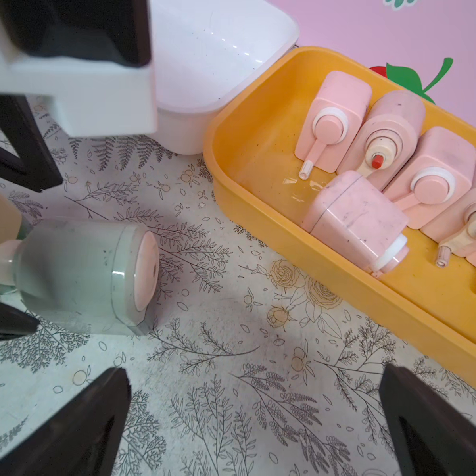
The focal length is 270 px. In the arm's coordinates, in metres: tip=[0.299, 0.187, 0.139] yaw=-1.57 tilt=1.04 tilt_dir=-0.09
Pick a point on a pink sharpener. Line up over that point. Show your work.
Pink sharpener: at (354, 220)
Where the gripper would land: (227, 402)
Gap right in the image: about 0.080 m
Gap up in the image: about 0.106 m
Image right, in the arm's axes = (cos(yaw), sin(yaw)) = (cos(-1.57), sin(-1.57)) = (0.001, -1.000)
Image up, in the arm's axes = (-sin(yaw), cos(yaw)) = (1.000, 0.001)
Move = gap right * image right + gap up * image up = 0.080 * (0.001, -1.000) + 0.106 * (1.000, 0.001) = (0.106, -0.080) m
Goal = tip + move = (0.299, 0.187) + (0.106, -0.080) = (0.405, 0.107) m
Length of the move = sqrt(0.106^2 + (-0.080)^2) = 0.133 m
Already lined up (within 0.02 m)? 0.133 >= 0.02, so no
